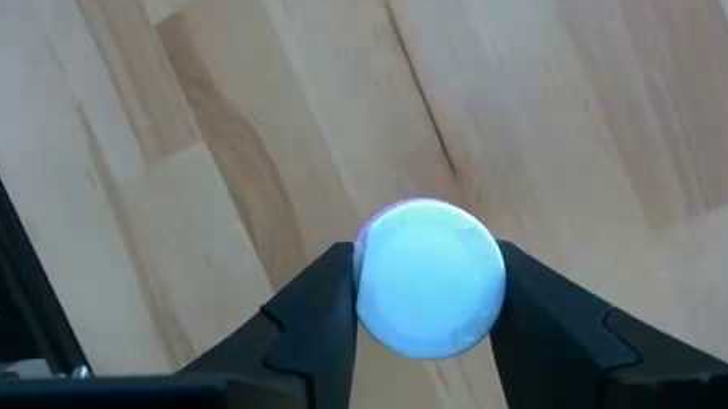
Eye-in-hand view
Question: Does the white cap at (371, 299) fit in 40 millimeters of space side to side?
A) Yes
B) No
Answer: A

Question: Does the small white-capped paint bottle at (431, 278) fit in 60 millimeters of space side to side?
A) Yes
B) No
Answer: A

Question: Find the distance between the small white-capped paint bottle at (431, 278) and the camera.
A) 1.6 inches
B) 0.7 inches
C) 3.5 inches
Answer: C

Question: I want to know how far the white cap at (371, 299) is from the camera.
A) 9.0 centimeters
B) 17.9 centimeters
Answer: A

